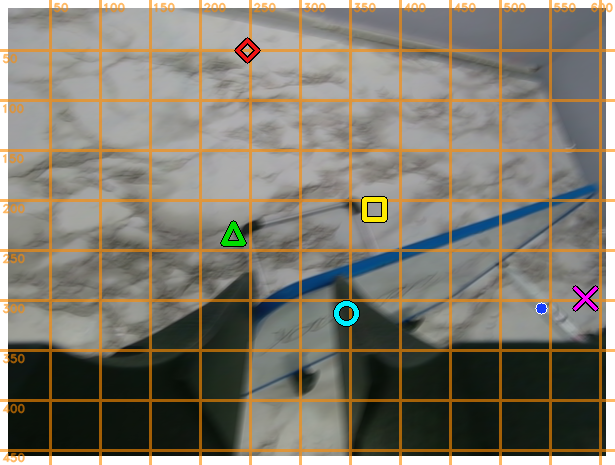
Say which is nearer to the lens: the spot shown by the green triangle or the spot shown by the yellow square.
spot shown by the green triangle
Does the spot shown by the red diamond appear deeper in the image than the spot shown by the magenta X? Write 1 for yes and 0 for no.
0
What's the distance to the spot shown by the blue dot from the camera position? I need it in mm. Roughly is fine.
279
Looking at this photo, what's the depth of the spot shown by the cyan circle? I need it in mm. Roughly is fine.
103
